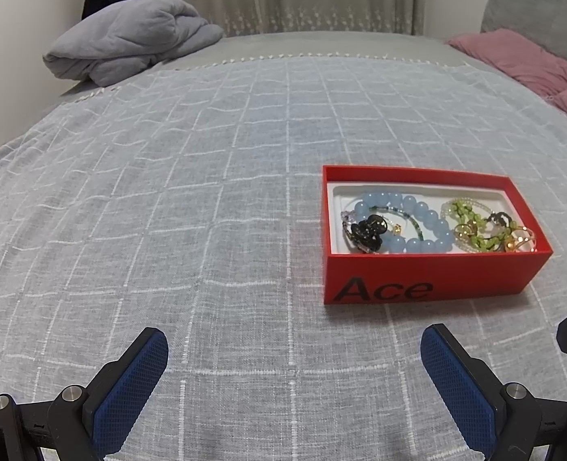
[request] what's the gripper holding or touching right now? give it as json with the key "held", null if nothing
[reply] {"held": null}
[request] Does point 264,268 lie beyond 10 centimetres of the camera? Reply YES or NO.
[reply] YES
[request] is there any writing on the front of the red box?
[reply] yes, there is
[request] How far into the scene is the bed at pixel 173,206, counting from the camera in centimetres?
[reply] About 32.8 centimetres.
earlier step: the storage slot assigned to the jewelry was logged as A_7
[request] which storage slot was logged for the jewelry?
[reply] slot A_7
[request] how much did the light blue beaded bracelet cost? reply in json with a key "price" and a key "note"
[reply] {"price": null, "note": "can't tell the price from a photo"}
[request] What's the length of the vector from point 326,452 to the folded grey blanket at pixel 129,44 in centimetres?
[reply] Roughly 119.5 centimetres in a straight line.
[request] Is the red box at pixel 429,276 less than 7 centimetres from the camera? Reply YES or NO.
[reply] NO
